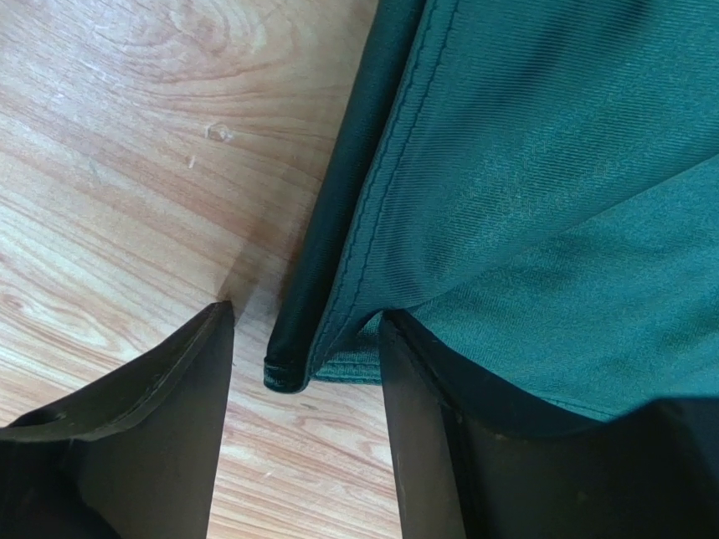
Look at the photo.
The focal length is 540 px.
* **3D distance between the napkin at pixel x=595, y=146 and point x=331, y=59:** 6.4 cm.
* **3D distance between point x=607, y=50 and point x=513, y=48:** 2.1 cm.
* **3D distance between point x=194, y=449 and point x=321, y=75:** 8.4 cm.
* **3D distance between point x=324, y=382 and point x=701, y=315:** 10.9 cm.
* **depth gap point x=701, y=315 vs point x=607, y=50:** 4.1 cm.
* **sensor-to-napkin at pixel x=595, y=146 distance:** 13.0 cm.
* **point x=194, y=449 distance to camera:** 10.2 cm.
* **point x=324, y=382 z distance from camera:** 16.3 cm.
